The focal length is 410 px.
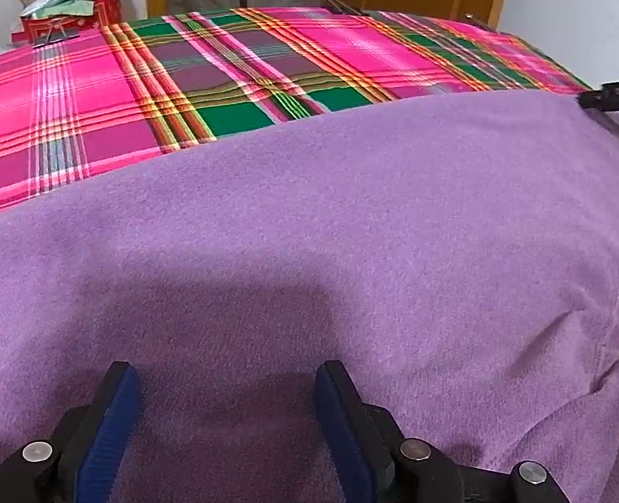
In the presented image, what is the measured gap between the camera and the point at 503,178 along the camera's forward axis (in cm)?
21.7

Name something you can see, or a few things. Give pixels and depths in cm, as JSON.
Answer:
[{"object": "plaid-covered table", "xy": [75, 109], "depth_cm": 22.0}, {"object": "purple fleece garment", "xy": [301, 235], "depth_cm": 16.0}]

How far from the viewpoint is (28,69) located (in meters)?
0.267

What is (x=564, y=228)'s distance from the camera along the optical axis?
197mm

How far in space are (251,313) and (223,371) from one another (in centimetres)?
2.3

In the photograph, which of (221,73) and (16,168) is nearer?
(16,168)

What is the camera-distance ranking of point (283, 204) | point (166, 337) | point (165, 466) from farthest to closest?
1. point (283, 204)
2. point (166, 337)
3. point (165, 466)

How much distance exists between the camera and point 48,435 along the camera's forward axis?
9.0 cm

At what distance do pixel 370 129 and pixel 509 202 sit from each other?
85 millimetres

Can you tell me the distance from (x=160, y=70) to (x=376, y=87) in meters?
0.159

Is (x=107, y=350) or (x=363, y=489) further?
(x=107, y=350)

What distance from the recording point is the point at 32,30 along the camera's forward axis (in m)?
0.848

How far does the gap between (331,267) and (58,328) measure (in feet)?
0.325

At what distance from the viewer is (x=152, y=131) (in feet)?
0.685

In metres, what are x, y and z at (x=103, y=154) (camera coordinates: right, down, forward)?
(-0.105, -0.052, 0.190)

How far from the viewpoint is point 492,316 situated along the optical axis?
147 millimetres

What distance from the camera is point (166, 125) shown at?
8.41 inches

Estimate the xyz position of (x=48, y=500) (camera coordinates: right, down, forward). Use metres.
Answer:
(-0.046, 0.047, 0.054)
